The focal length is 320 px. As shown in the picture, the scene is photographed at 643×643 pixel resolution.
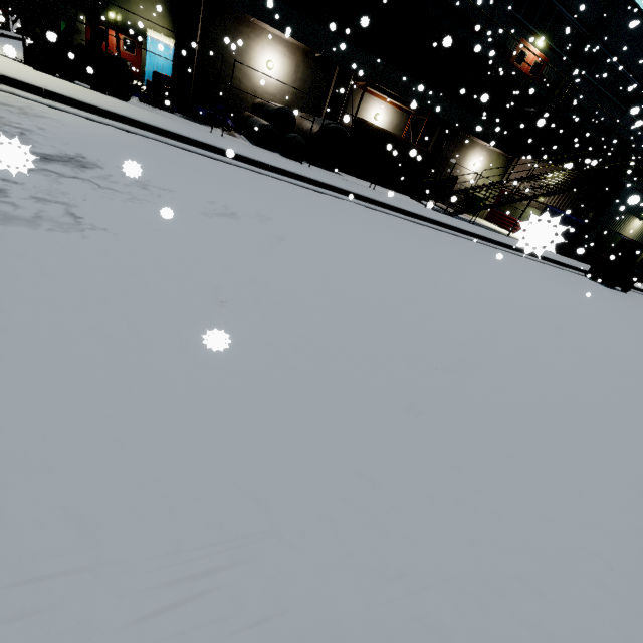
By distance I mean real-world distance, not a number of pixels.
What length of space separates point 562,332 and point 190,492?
6637 millimetres

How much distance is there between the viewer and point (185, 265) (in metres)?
3.02

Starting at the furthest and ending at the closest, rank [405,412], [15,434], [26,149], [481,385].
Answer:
[481,385]
[405,412]
[26,149]
[15,434]

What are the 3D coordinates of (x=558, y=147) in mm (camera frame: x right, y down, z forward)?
(18893, -13919, 25672)

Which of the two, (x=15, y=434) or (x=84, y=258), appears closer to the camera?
(x=15, y=434)

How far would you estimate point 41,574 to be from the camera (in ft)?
3.39

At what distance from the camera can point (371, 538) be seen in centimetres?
149

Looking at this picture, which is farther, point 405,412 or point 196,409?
point 405,412

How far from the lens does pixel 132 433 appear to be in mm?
1506

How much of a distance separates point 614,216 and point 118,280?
2780 cm

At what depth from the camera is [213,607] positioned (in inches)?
43.4

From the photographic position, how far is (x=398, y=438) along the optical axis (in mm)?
2105

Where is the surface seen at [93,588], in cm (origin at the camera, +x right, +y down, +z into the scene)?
(-74, 86, 104)

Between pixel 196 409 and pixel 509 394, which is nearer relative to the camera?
pixel 196 409

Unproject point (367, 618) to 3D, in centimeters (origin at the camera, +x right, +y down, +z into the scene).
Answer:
(17, 113, 123)

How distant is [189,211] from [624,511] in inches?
206

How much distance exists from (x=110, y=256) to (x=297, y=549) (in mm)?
2641

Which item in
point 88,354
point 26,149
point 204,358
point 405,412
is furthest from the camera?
point 405,412

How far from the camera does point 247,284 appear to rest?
3156mm

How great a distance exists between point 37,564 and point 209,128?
1512 cm

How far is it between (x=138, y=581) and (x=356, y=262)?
4.44 meters

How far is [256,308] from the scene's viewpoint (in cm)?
284

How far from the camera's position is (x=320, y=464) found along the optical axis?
174 cm
